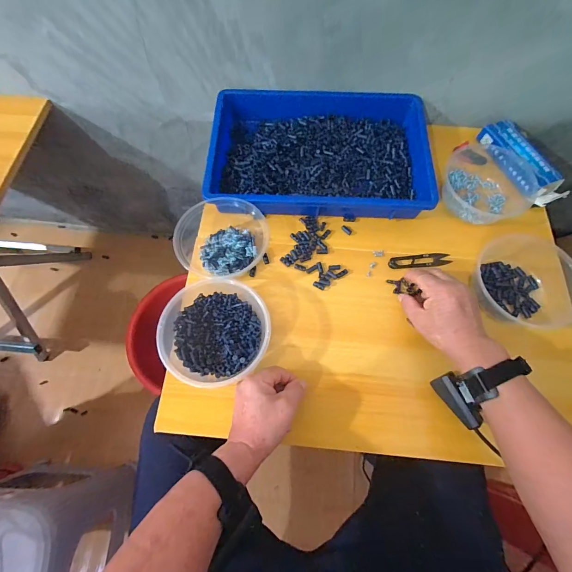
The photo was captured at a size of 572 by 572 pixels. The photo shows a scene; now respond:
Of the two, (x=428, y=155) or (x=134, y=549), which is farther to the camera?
(x=428, y=155)

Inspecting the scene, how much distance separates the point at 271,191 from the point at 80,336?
2.876 feet

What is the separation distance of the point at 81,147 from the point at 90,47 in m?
0.317

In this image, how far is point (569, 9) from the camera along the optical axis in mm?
435

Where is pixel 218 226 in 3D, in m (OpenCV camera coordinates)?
(-0.116, -0.103, 0.535)

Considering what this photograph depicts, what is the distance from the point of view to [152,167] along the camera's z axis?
2.706 feet

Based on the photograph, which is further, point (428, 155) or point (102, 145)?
point (102, 145)

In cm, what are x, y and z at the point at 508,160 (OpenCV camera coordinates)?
(39.2, -22.1, 54.9)

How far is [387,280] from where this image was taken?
49.2cm

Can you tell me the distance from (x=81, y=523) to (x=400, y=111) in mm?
1014

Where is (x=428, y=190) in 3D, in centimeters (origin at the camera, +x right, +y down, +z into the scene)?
(22.5, -15.1, 49.3)

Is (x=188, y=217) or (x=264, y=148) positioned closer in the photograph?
(x=188, y=217)

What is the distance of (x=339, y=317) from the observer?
1.560ft

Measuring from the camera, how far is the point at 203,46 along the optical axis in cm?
53.7

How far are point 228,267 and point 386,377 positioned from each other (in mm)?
290

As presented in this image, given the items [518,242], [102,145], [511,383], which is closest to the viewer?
[511,383]

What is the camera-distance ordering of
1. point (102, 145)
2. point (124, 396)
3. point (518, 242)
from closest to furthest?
point (518, 242) < point (102, 145) < point (124, 396)

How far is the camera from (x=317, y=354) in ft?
1.495

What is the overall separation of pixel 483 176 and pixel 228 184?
457 millimetres

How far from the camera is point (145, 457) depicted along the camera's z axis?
428 millimetres

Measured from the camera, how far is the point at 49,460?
33.75 inches

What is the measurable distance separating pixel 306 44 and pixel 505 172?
1.353 feet

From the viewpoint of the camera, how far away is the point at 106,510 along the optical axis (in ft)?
2.190
